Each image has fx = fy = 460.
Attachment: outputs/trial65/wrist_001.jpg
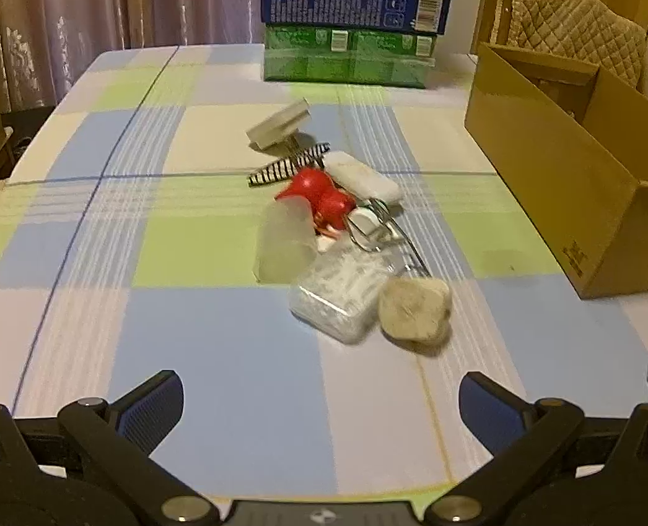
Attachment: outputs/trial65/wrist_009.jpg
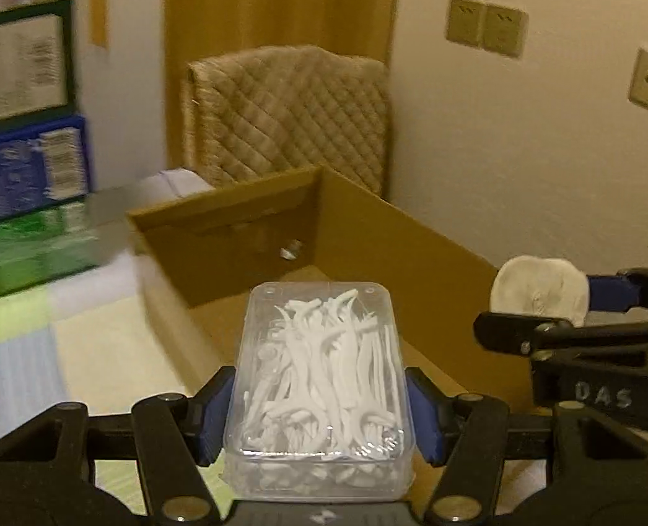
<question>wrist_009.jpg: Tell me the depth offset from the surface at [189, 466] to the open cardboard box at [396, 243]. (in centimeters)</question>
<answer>35cm</answer>
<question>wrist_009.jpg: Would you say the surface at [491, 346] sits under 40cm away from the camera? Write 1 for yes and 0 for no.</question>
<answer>1</answer>
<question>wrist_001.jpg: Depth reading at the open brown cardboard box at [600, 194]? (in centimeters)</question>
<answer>34cm</answer>
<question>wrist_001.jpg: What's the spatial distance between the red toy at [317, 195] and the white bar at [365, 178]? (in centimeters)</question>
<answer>7cm</answer>
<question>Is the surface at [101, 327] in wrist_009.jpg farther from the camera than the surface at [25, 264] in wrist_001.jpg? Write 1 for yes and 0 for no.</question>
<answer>1</answer>
